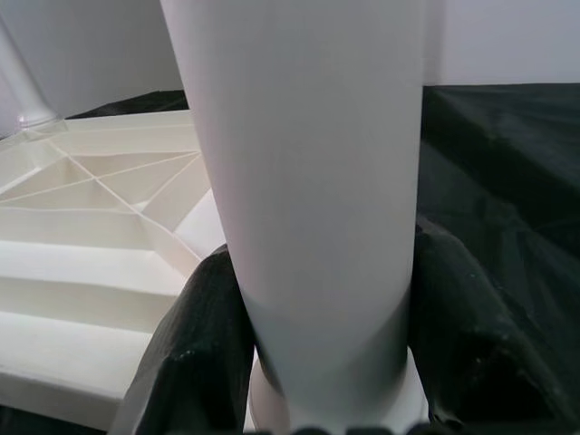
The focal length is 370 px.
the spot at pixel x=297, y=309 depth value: 6.3 centimetres
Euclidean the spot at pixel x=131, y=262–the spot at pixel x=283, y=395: 17.5 centimetres
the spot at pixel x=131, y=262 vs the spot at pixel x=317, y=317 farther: The spot at pixel x=131, y=262
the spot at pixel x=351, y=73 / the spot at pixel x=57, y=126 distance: 49.3 centimetres
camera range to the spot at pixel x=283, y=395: 7.8 centimetres
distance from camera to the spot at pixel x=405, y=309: 7.1 centimetres
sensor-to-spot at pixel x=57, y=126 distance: 44.2 centimetres
